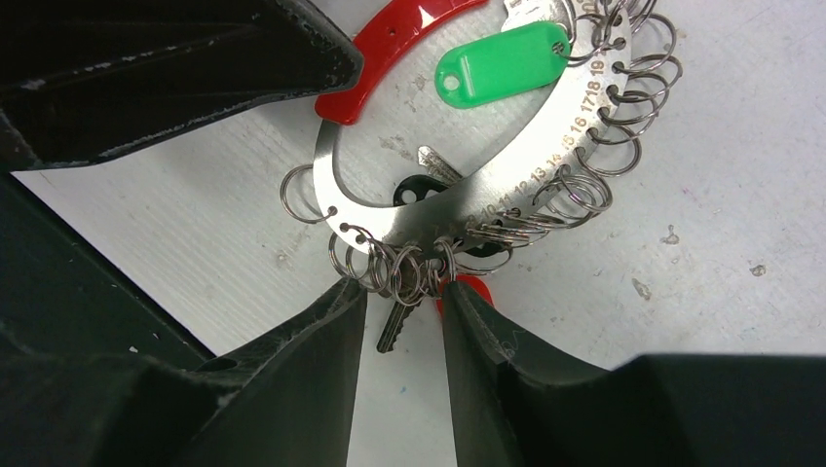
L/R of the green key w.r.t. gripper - right
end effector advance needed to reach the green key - 6.2 cm
